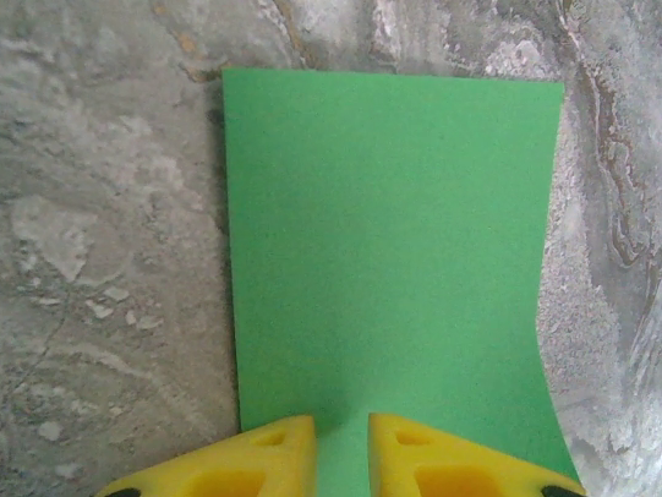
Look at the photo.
Need depth of pixel (649, 263) from the camera. Report lengths in inches. Round it.
8 inches
Need depth of pixel (334, 109) from the camera. Report lengths in inches. Round it.
3 inches
Need depth of pixel (302, 147) from the camera. Report lengths in inches. Round it.
3 inches
Need depth of pixel (426, 291) from the camera. Report lengths in inches. Round it.
4 inches
